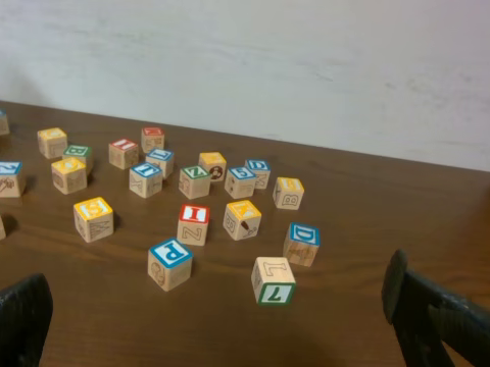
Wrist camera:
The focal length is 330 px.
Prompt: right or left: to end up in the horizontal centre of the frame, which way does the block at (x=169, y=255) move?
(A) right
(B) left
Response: (A) right

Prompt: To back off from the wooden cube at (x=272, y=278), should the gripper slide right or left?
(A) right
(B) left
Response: (B) left

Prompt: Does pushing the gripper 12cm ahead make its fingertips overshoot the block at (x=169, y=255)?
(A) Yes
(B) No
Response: (B) No

